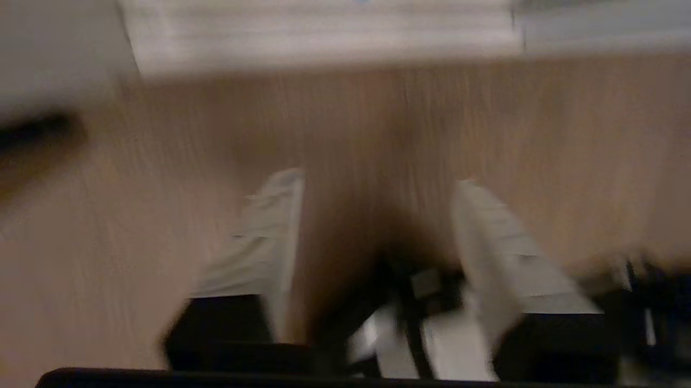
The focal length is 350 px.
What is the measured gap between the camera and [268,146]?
2.367ft

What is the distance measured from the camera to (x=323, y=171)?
775 mm

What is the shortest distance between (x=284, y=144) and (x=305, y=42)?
0.20 meters

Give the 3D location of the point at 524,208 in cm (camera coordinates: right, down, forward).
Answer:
(51.5, 2.7, 100.5)

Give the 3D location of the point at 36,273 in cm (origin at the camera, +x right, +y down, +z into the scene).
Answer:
(-57.7, 13.9, 64.6)

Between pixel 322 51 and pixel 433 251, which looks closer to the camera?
pixel 322 51

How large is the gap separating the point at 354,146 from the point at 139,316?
23.05 inches

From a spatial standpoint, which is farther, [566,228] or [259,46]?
[566,228]

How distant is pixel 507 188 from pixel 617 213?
18.77 inches

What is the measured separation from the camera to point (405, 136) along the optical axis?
82.5 cm

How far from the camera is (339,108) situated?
0.75 m

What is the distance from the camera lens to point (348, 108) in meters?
0.76

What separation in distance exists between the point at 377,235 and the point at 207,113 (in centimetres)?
47.0

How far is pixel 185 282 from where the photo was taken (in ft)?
2.42

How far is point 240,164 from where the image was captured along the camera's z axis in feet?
2.34

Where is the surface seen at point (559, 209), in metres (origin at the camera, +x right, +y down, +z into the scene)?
(0.655, 0.034, 1.070)

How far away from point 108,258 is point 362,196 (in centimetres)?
53.9

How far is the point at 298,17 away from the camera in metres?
0.63

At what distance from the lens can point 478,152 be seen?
3.006 feet

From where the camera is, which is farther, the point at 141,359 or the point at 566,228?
the point at 566,228

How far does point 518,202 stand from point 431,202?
0.28 meters
